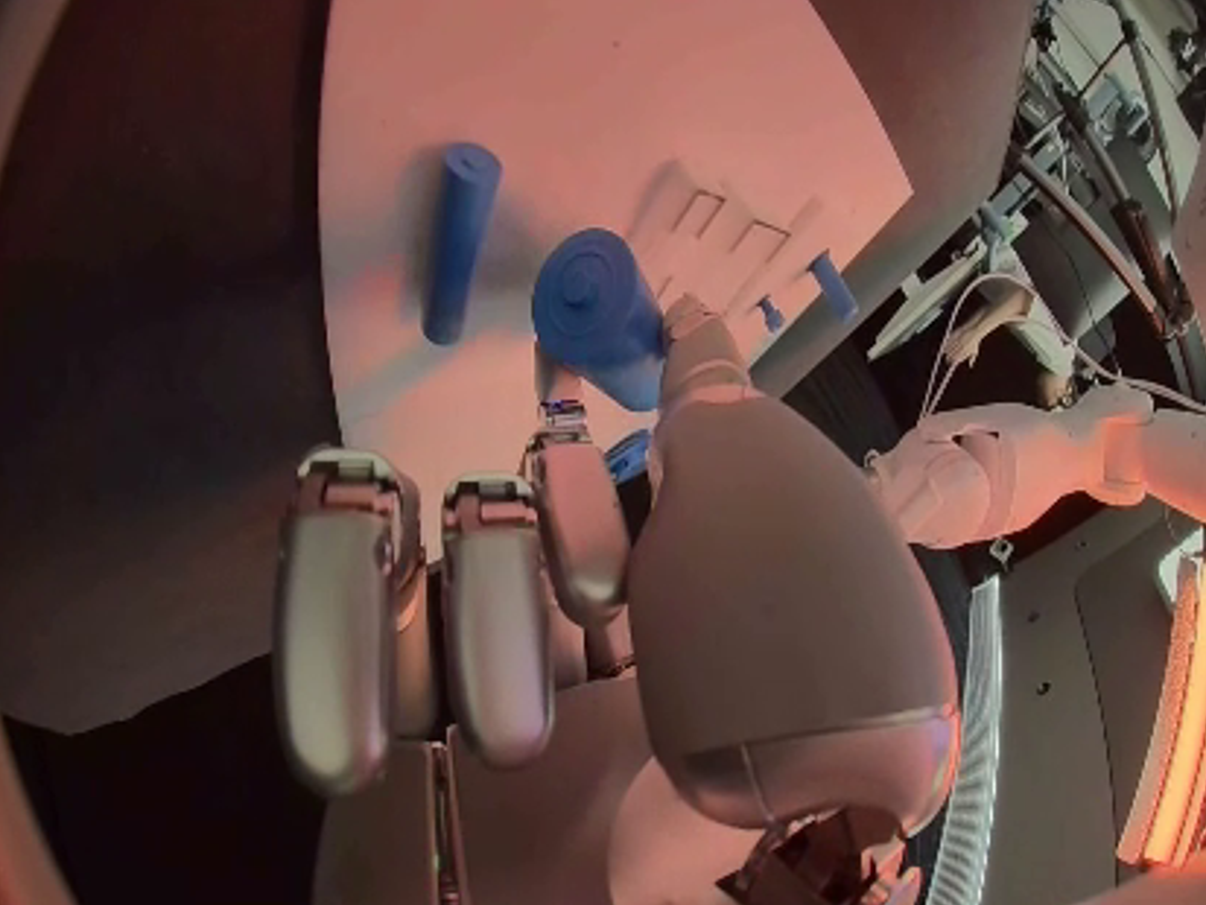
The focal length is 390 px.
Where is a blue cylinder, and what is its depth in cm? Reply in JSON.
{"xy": [468, 170], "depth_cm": 7.7}
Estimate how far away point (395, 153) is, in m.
0.07
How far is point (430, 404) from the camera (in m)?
0.16
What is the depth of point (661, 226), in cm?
14.1
